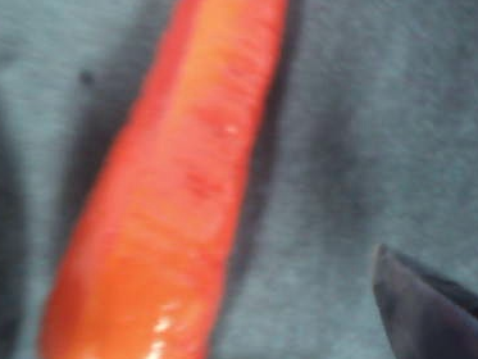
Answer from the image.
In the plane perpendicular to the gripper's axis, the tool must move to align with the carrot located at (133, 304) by 9 mm to the left and 3 mm down.
